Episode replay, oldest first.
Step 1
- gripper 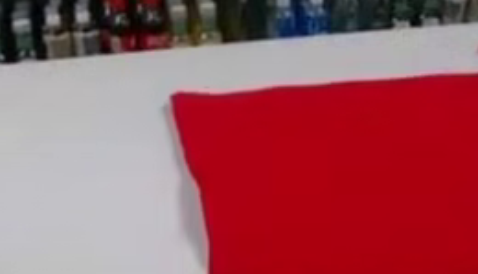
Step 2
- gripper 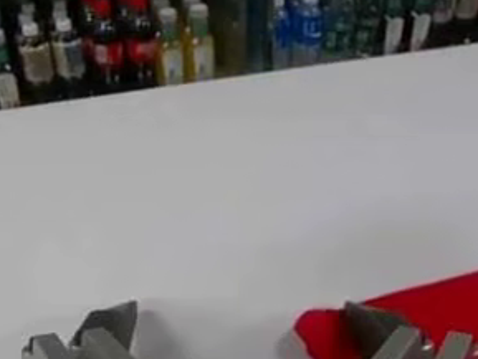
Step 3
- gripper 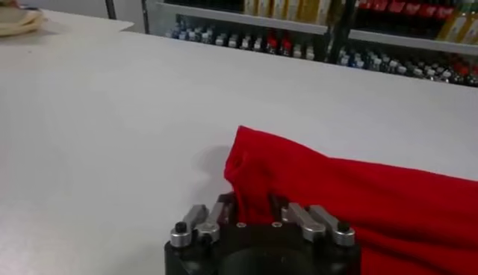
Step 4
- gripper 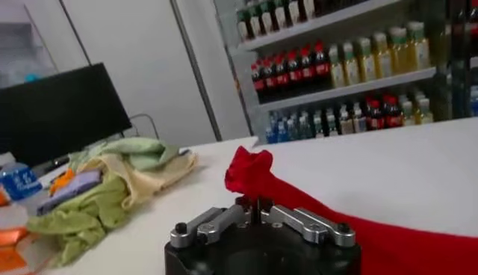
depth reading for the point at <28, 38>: 8 feet.
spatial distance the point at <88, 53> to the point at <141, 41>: 2 feet.
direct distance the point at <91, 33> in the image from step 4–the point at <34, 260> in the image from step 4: 8 feet.
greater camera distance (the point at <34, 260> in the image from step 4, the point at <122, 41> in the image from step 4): The point at <122, 41> in the image from step 4.
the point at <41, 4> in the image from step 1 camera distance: 5 feet.
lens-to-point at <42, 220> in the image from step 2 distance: 1 foot.
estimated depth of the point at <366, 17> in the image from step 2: 4 feet.
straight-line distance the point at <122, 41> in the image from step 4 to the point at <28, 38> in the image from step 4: 3 feet.
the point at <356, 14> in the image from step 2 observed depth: 4 feet.
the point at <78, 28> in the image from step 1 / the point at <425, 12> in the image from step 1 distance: 3 feet.
